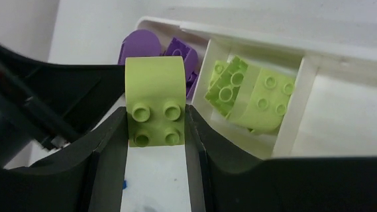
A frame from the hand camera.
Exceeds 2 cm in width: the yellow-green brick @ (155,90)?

yes

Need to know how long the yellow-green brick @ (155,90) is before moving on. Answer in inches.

2.0 in

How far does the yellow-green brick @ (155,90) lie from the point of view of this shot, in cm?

14.1 cm

